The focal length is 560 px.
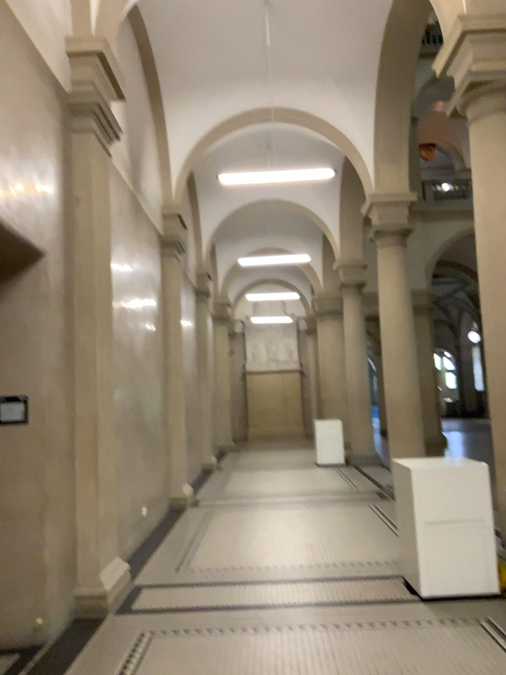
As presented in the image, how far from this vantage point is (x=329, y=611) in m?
4.05

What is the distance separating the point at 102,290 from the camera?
4.87 metres

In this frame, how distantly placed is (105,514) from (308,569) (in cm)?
178

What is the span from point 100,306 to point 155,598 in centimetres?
240

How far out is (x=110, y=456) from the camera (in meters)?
4.87

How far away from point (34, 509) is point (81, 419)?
83cm

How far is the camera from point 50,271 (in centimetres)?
418

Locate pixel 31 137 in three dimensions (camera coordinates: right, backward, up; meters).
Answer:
(-1.56, -3.96, 1.39)

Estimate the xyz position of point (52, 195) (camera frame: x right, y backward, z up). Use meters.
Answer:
(-1.54, -4.30, 1.07)

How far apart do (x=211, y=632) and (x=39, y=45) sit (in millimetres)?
4315

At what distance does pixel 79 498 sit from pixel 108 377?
1.02 m

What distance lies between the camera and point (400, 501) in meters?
4.51

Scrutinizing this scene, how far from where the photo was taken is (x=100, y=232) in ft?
16.2

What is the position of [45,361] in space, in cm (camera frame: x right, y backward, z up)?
(-151, -409, -19)

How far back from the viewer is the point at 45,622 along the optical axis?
12.7 feet

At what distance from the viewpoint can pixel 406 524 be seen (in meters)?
4.46

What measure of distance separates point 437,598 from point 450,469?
0.95m

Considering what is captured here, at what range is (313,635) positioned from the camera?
369cm
